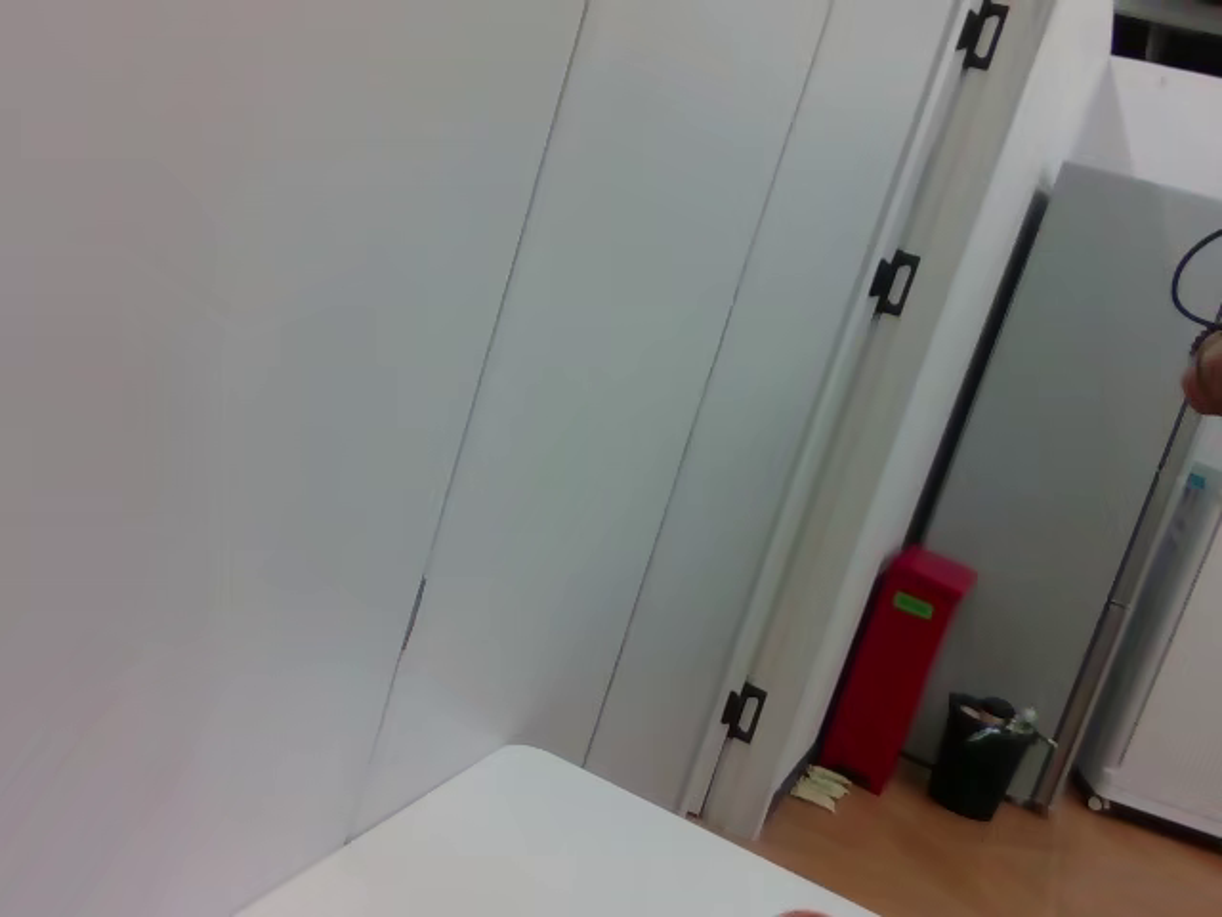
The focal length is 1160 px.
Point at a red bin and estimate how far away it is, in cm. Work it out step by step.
Pixel: (898, 660)
Edges: (844, 772), (936, 555)
Size in pixels = √((936 - 844)² + (772 - 555)²) = 236 px
Actual size ≈ 63.8 cm
Distance from the camera = focal length × actual size / size in pixels = 1160 × 63.8 / 236 = 313.6 cm
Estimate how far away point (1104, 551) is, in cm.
318.7
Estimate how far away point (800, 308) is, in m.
1.147
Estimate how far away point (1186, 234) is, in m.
3.013
